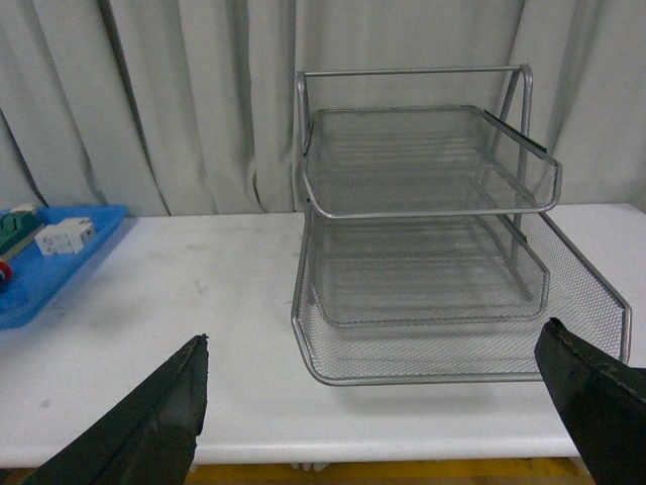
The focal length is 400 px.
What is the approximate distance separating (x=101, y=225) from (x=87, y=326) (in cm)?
26.3

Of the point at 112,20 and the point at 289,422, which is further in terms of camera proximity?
the point at 112,20

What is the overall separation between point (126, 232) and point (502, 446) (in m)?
0.667

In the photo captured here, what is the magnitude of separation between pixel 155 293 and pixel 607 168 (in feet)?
2.595

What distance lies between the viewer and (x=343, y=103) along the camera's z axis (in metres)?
0.685

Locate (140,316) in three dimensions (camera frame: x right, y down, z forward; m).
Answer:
(-0.241, 0.092, 0.528)

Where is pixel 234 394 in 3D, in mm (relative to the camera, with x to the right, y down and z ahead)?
(-92, 152, 414)

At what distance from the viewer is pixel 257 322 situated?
50.9cm

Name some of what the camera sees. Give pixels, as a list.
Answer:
- rack [434,233]

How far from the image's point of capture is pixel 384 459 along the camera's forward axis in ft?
1.179

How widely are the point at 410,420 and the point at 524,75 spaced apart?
43.8cm

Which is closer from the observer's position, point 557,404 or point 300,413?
point 557,404

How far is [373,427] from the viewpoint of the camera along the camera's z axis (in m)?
0.374

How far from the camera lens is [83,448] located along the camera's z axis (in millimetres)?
65

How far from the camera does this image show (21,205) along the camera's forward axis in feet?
2.489

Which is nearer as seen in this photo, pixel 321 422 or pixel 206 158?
pixel 321 422

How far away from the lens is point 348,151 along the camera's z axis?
28.69 inches

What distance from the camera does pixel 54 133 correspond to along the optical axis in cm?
67.9
